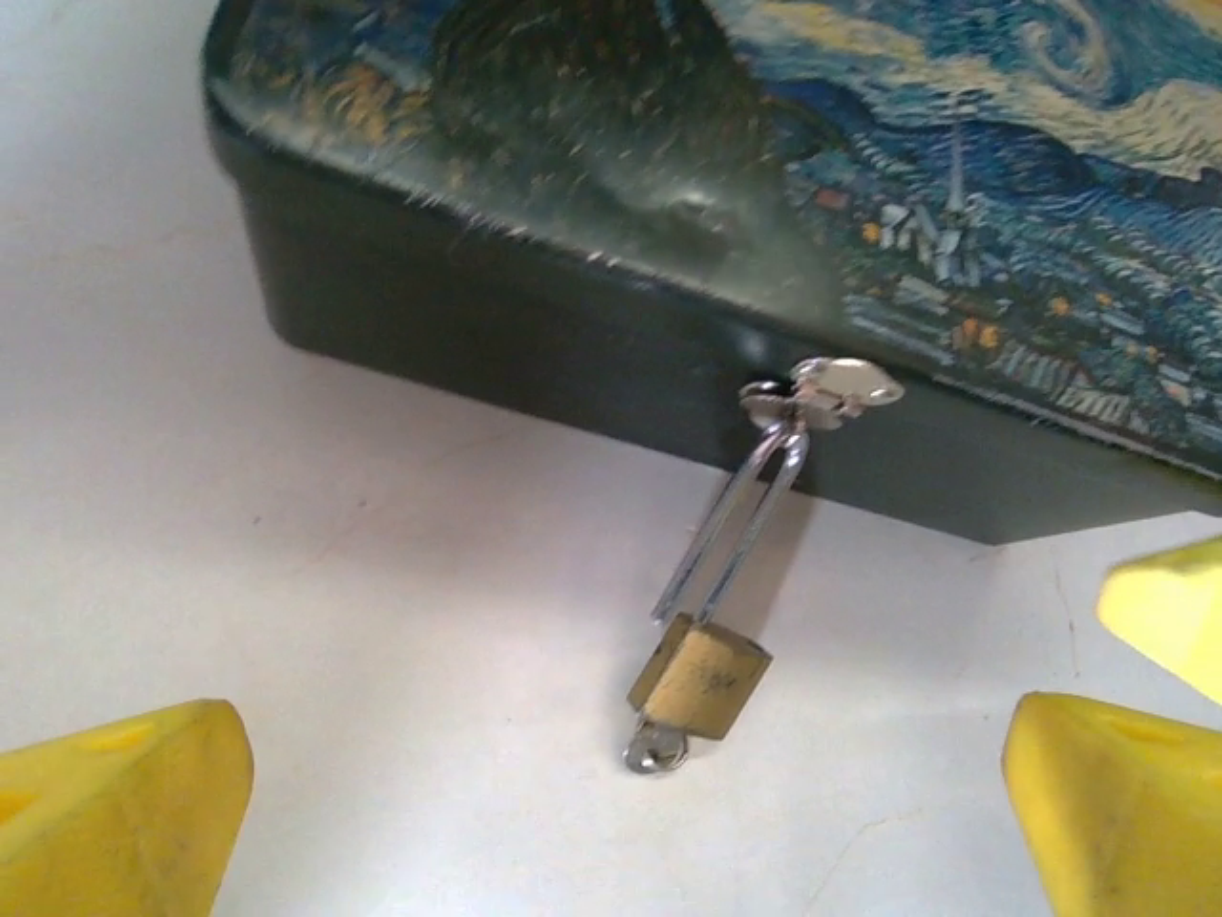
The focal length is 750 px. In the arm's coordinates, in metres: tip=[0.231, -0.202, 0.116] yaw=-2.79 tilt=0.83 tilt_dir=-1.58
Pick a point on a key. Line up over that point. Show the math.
Key: at (655, 747)
Where the gripper would land: (481, 710)
Error right in the image ≈ 0.044 m
Error up in the image ≈ -0.010 m
Image right, in the arm's axes = (cos(yaw), sin(yaw)) = (cos(-2.79), sin(-2.79)) = (-0.939, -0.344)
Image up, in the arm's axes = (-sin(yaw), cos(yaw)) = (0.344, -0.939)
Move = error right * image right + error up * image up = 0.044 * (-0.939, -0.344) + (-0.010) * (0.344, -0.939) = (-0.045, -0.006) m
Goal = tip + move = (0.231, -0.202) + (-0.045, -0.006) = (0.186, -0.208) m
Length of the move = sqrt((-0.045)^2 + (-0.006)^2) = 0.045 m
Lined up to begin with (within 0.02 m)? 0.045 >= 0.02, so no
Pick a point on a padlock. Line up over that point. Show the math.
Padlock: at (701, 677)
Where the gripper would land: (481, 710)
Error right in the image ≈ 0.049 m
Error up in the image ≈ 0.006 m
Image right, in the arm's axes = (cos(yaw), sin(yaw)) = (cos(-2.79), sin(-2.79)) = (-0.939, -0.344)
Image up, in the arm's axes = (-sin(yaw), cos(yaw)) = (0.344, -0.939)
Move = error right * image right + error up * image up = 0.049 * (-0.939, -0.344) + 0.006 * (0.344, -0.939) = (-0.044, -0.022) m
Goal = tip + move = (0.231, -0.202) + (-0.044, -0.022) = (0.187, -0.224) m
Length of the move = sqrt((-0.044)^2 + (-0.022)^2) = 0.049 m
Lined up to begin with (within 0.02 m)? 0.049 >= 0.02, so no
